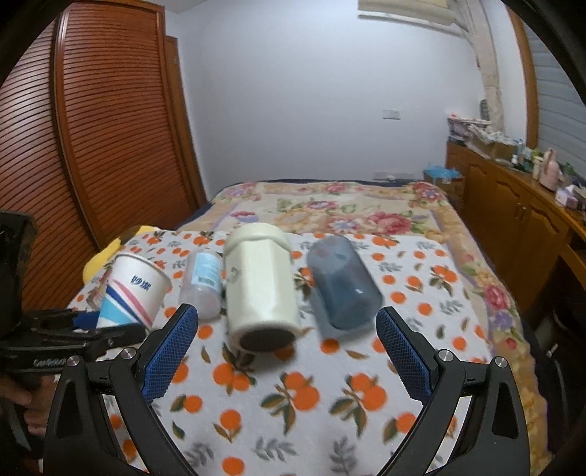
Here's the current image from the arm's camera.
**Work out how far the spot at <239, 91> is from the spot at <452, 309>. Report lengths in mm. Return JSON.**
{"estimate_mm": 2203}

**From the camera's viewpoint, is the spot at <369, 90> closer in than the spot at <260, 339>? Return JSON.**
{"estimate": false}

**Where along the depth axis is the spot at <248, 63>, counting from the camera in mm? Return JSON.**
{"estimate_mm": 1542}

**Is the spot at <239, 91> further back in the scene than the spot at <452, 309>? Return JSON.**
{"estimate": true}

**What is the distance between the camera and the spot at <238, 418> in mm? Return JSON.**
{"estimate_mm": 159}

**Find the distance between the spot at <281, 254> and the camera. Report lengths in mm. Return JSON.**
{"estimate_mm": 249}

